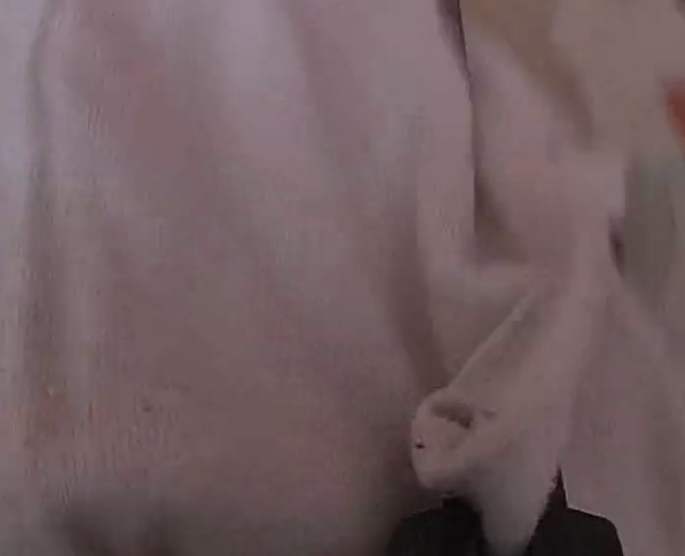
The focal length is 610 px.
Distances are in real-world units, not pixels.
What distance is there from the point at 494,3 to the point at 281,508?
0.216 meters

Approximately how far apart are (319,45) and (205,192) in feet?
0.201

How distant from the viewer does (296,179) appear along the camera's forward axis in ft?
0.519

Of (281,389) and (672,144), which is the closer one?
(281,389)

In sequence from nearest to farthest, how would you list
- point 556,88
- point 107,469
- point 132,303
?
point 107,469
point 132,303
point 556,88

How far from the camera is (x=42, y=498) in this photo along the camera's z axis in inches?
4.35

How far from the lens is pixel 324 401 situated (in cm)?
13.6

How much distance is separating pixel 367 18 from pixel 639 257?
0.440ft

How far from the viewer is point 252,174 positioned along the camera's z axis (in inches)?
6.16

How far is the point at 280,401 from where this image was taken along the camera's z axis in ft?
0.439

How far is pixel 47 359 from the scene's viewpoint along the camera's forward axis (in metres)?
0.124

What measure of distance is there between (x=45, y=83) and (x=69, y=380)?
7.6cm

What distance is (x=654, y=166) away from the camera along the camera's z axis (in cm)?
22.9

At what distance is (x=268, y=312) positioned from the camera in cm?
14.3

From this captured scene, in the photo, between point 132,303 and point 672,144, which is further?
point 672,144

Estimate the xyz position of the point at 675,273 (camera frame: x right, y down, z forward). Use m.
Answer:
(0.129, -0.003, 0.211)

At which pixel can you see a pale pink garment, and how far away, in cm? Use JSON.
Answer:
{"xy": [119, 202], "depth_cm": 14.4}

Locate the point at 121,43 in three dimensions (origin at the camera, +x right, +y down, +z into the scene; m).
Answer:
(-0.067, -0.065, 0.157)
